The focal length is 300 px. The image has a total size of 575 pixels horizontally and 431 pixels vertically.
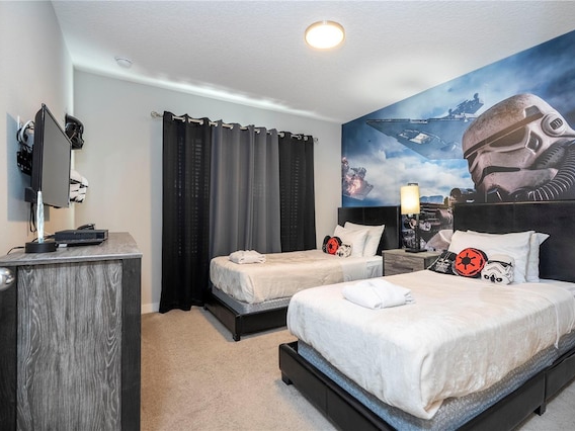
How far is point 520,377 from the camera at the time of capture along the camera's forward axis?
1.65 metres

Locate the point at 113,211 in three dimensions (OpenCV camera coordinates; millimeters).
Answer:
(-1979, -41, 3516)

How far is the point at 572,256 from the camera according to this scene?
7.73 feet

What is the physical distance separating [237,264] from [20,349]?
2.07 m

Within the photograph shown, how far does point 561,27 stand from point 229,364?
3818mm

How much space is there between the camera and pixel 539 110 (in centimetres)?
264

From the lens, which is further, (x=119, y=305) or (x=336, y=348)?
(x=336, y=348)

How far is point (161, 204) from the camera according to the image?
12.3ft

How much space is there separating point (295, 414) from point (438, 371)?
94cm

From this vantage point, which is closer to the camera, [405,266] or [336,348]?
[336,348]

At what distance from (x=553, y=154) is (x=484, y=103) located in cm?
84

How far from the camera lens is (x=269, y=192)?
4.30 metres

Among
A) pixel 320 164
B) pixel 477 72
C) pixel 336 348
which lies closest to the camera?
pixel 336 348

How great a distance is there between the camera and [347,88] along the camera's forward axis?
11.8 feet

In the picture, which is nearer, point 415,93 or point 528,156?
point 528,156

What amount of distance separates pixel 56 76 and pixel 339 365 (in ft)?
9.56

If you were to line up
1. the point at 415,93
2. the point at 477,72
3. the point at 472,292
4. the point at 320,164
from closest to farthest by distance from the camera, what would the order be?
the point at 472,292 < the point at 477,72 < the point at 415,93 < the point at 320,164

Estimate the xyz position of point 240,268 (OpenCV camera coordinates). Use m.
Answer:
(-0.46, 0.52, 2.96)

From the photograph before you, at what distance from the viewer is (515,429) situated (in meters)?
1.60

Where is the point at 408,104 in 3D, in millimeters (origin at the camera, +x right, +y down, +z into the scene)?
(1580, -1444, 3875)

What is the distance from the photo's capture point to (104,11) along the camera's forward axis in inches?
91.0

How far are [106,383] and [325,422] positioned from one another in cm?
115

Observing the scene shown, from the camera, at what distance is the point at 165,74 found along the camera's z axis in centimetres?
335
